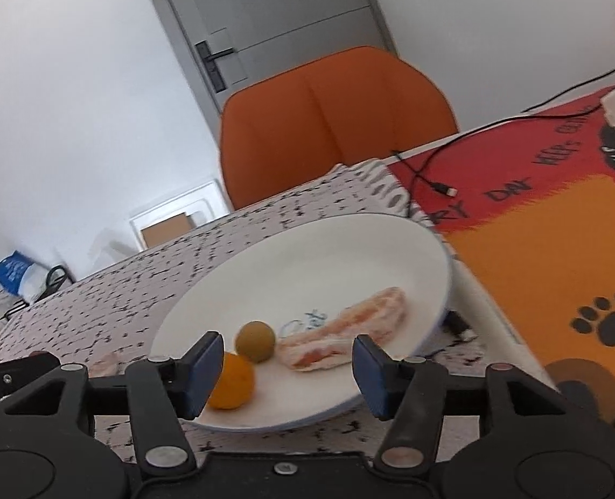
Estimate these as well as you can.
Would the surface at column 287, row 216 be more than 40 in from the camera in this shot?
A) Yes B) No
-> B) No
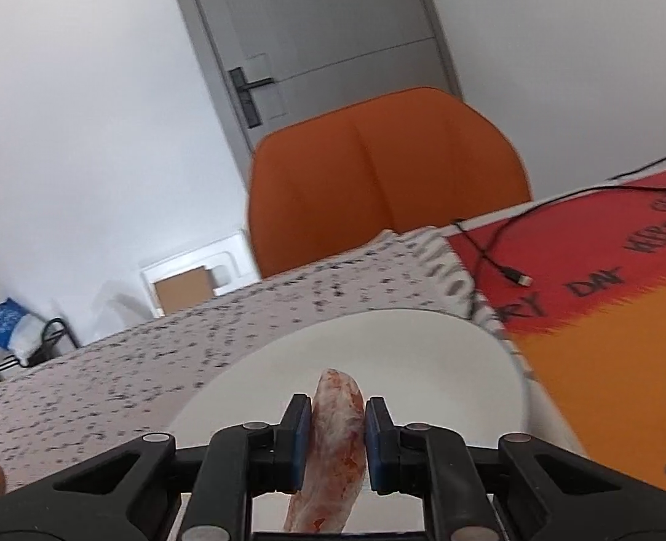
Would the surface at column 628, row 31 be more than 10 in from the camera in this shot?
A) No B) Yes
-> B) Yes
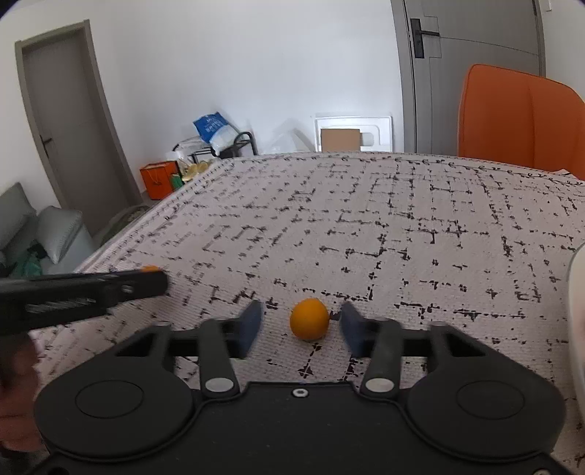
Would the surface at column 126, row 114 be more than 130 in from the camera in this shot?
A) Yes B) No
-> B) No
